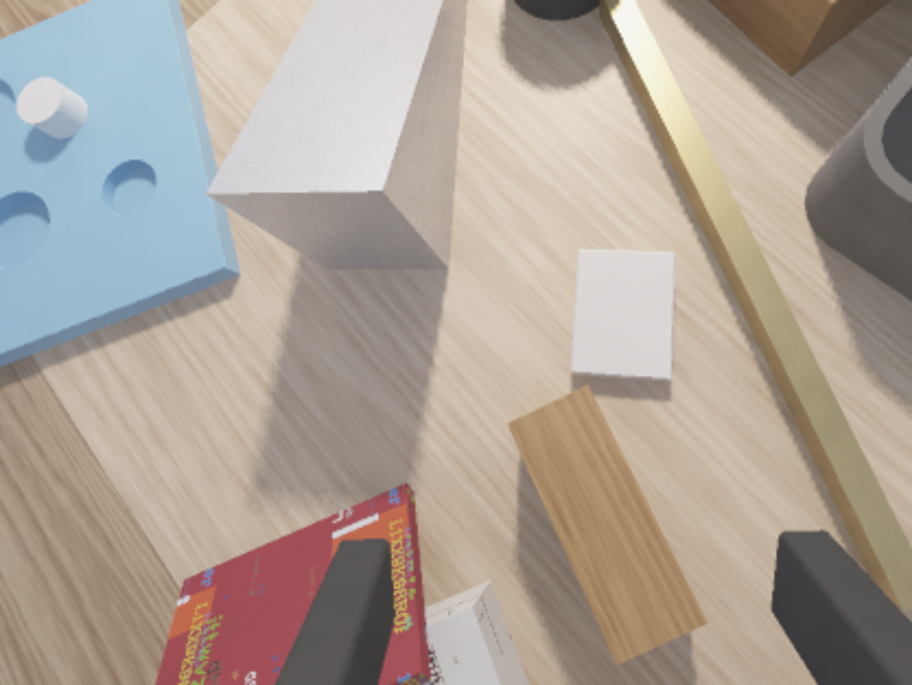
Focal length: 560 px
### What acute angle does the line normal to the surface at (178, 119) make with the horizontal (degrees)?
about 90°

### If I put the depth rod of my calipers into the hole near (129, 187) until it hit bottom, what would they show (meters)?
about 0.007 metres

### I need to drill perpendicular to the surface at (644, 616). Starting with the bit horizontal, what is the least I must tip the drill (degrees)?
about 90°

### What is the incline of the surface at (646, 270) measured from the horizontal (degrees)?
about 0°

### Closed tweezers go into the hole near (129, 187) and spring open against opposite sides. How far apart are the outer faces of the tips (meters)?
about 0.030 metres

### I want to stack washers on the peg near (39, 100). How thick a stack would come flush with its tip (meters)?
about 0.015 metres

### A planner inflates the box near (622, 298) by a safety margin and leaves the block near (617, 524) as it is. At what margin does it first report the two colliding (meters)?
about 0.007 metres

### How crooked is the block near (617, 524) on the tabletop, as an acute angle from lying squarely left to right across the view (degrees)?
about 66°

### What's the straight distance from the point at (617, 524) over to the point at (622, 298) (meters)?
about 0.090 metres

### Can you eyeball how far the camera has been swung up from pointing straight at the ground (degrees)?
about 16°

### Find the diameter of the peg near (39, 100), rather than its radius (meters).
about 0.025 metres

